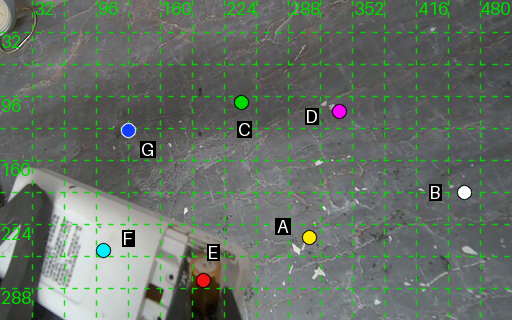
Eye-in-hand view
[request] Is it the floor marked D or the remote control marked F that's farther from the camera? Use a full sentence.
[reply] Checking the floor marked D against the remote control marked F, the farther from the camera turns out to be the floor.
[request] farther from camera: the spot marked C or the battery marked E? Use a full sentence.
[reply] Of the pair the spot marked C and the battery marked E, the one farther out is the spot marked C.
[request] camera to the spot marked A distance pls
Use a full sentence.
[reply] From where the picture was taken, the spot marked A is about 262mm away.
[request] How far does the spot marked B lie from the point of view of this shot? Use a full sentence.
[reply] The spot marked B is at a depth of 255mm.
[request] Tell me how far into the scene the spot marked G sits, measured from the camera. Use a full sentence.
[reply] From the viewpoint of this photo, the spot marked G is 301mm away.
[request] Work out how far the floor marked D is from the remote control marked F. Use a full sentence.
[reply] From the floor marked D to the remote control marked F it is 232mm.
